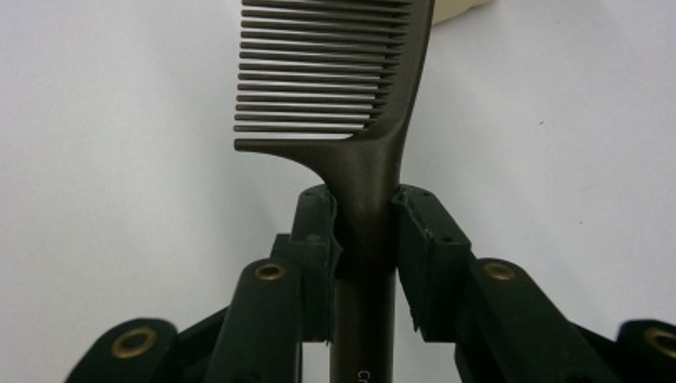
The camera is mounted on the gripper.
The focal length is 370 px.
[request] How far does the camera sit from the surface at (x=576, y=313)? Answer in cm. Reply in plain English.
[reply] In camera coordinates, the surface at (x=576, y=313) has a depth of 18 centimeters.
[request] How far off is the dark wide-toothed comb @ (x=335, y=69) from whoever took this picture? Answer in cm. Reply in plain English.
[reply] The range from the camera to the dark wide-toothed comb @ (x=335, y=69) is 9 centimeters.
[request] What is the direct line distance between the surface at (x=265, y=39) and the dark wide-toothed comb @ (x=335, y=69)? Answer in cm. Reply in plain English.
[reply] Straight-line distance, the surface at (x=265, y=39) to the dark wide-toothed comb @ (x=335, y=69): 2 centimeters.
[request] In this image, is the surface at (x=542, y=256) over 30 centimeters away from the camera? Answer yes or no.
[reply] no
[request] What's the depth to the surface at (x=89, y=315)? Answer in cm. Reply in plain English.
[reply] The surface at (x=89, y=315) appears at a camera distance of 16 centimeters.
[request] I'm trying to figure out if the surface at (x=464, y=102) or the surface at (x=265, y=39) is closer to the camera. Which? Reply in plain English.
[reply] Of the two, the surface at (x=464, y=102) and the surface at (x=265, y=39), the one nearest the camera is the surface at (x=265, y=39).
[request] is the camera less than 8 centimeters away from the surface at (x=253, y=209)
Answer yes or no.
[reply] no
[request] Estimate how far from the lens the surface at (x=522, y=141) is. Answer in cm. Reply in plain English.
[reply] The picture puts the surface at (x=522, y=141) at a depth of 20 centimeters.
